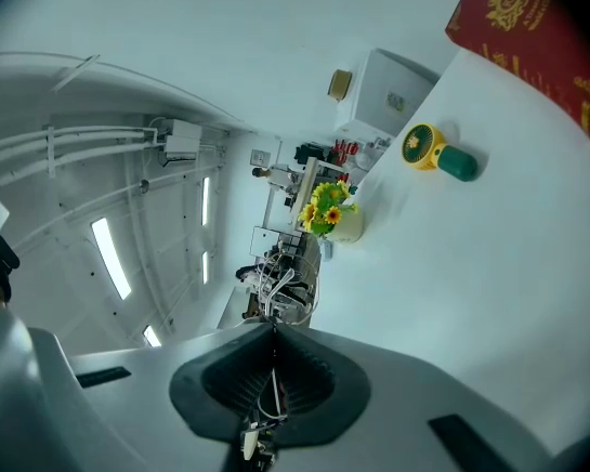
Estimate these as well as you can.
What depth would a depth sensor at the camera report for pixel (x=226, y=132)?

4.27 m

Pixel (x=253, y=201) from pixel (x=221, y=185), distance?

1.17 m

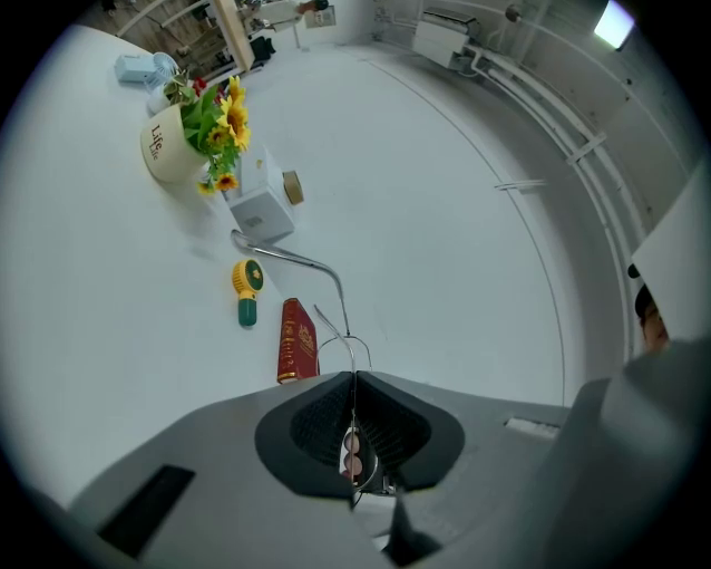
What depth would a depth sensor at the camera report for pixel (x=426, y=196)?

0.82 m

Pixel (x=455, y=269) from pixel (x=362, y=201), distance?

0.58 m

